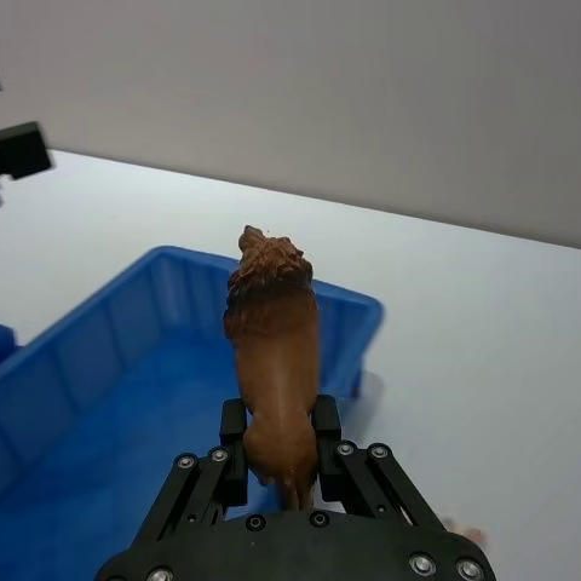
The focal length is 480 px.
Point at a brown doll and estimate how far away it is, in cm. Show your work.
Pixel: (270, 328)
Edges: (236, 367), (320, 367)
Size in the image = 320 - 236 = 84 px
Real size: about 2.8 cm
Distance from the camera = focal length * real size / size in the image = 480 * 2.8 / 84 = 16.0 cm
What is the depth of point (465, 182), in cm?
48.5
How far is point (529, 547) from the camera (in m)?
0.24
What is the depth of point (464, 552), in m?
0.10
